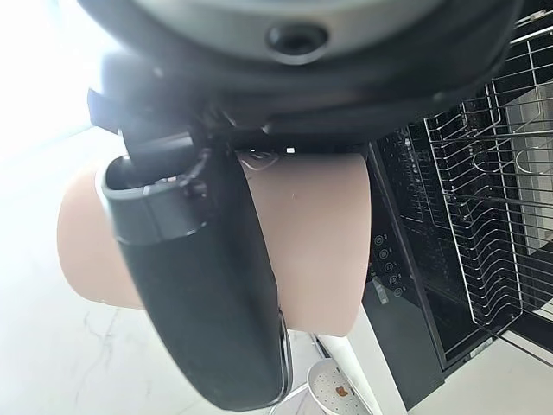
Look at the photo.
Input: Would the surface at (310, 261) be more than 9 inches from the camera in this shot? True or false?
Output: false
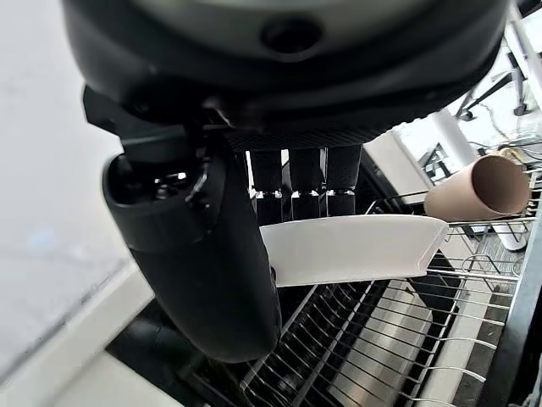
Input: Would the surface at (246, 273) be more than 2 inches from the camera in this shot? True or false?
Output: true
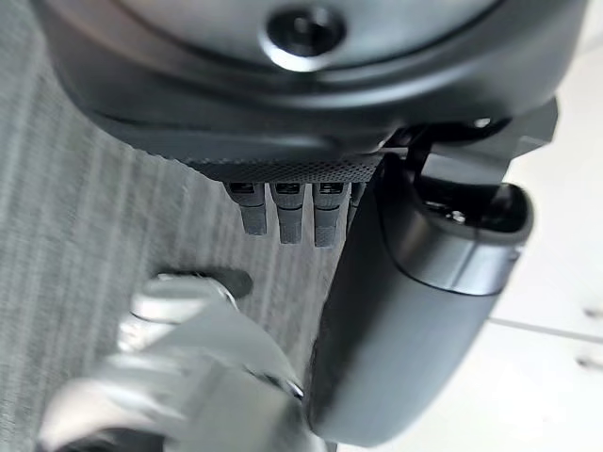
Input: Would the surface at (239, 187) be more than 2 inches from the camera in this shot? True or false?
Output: true
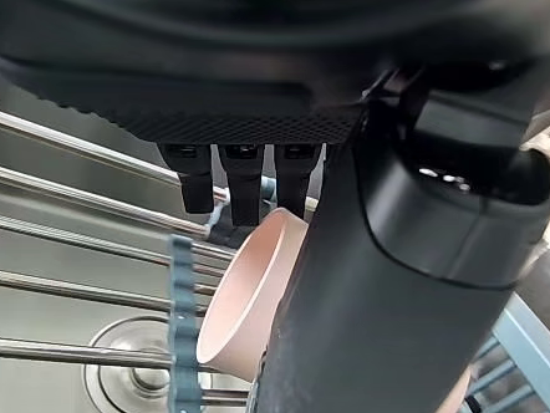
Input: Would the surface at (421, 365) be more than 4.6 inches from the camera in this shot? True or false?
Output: false
